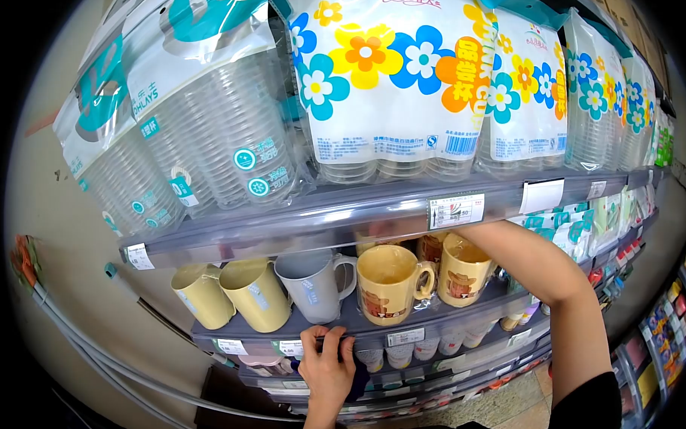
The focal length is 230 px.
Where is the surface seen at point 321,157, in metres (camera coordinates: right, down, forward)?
(-0.017, -0.045, 0.181)

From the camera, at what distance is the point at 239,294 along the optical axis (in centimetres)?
29.5

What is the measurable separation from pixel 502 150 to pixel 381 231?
0.209m

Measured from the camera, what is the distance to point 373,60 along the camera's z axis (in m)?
0.124

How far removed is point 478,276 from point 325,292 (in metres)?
0.224

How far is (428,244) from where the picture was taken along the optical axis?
1.224ft

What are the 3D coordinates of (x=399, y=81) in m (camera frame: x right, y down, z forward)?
(0.036, -0.088, 0.132)

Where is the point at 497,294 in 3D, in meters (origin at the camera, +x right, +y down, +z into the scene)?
(0.261, 0.135, 0.312)

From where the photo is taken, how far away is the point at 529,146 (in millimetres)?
172

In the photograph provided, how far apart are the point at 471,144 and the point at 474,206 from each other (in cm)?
6.1

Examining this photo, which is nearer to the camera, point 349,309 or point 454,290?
point 454,290

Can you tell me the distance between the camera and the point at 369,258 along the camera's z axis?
33.7 centimetres

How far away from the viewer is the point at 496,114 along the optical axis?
0.164 meters

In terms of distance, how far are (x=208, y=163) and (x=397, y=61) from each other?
18.5cm

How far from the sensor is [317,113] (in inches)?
6.13

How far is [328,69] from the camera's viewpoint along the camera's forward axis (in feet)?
0.431

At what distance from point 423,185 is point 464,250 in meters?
0.194

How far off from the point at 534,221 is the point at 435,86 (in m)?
0.345

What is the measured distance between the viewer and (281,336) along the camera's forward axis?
337 millimetres
